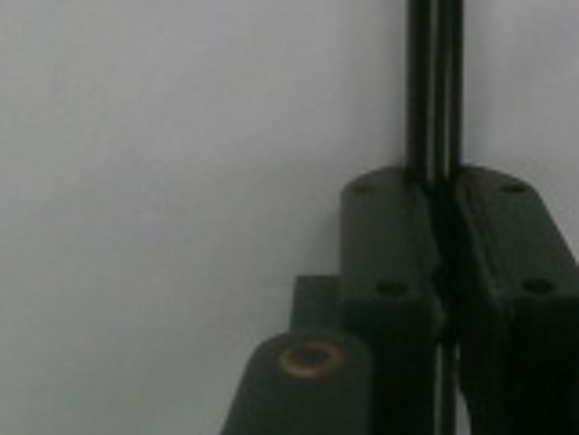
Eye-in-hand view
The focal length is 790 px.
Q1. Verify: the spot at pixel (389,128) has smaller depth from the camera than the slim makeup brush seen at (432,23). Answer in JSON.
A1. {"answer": false}

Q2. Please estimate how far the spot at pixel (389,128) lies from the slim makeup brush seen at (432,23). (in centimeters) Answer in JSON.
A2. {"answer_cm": 2.4}

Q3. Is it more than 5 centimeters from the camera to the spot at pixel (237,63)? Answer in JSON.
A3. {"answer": true}

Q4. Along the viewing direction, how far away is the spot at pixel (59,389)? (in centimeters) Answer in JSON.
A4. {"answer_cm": 11.1}

